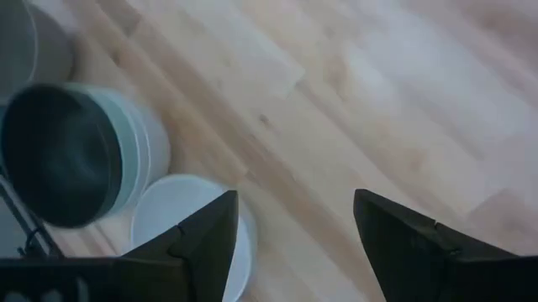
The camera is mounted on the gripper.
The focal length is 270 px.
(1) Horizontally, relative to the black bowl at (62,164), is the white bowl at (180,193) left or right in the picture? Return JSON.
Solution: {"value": "right"}
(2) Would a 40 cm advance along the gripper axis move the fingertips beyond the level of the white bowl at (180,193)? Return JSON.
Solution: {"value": true}
